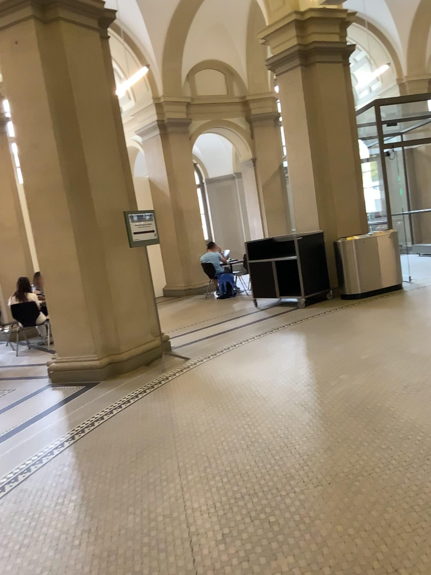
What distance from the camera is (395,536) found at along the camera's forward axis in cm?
212

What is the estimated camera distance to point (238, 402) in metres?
4.04

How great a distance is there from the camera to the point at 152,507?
2639 millimetres

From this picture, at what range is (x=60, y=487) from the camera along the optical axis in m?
3.04

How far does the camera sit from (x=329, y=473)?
8.81 ft

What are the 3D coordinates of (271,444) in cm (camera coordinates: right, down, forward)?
(36, 105, 316)

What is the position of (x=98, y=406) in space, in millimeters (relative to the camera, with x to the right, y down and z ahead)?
(-1075, 1103, 4387)

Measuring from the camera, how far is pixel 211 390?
443cm

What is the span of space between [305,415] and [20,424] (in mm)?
2496

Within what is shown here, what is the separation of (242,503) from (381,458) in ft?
2.81

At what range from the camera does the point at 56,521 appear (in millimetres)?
2670

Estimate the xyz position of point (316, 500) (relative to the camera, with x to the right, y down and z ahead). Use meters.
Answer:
(0.51, 1.10, 2.46)

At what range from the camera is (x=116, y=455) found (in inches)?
132

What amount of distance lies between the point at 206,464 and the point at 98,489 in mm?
673

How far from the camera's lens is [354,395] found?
12.3 feet
